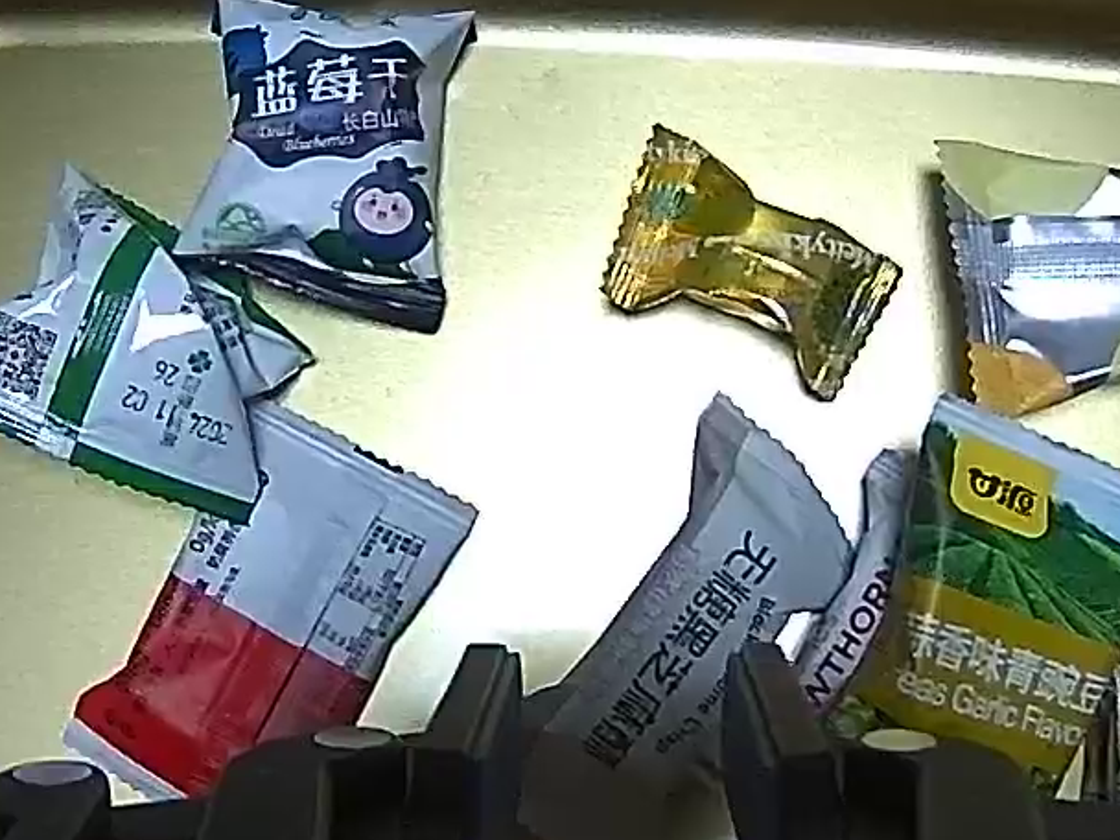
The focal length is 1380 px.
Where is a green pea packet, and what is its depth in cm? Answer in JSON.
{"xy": [1014, 595], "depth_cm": 21.0}
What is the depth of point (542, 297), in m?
0.248
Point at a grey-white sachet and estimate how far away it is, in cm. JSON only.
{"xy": [700, 614], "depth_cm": 21.6}
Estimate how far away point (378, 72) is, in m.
0.235
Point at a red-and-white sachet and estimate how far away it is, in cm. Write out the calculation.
Location: (262, 632)
Edge pixels: (170, 569), (371, 689)
Size in the image = √((371 − 170)² + (689 − 569)²) = 234 px
Actual size ≈ 4.0 cm
Distance = focal length × actual size / size in the image = 1380 × 4.0 / 234 = 23.6 cm
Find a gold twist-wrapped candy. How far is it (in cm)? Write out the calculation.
Location: (746, 264)
Edge pixels: (623, 209), (870, 333)
Size in the image = √((870 − 623)² + (333 − 209)²) = 276 px
Actual size ≈ 4.9 cm
Distance = focal length × actual size / size in the image = 1380 × 4.9 / 276 = 24.5 cm
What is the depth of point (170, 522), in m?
0.239
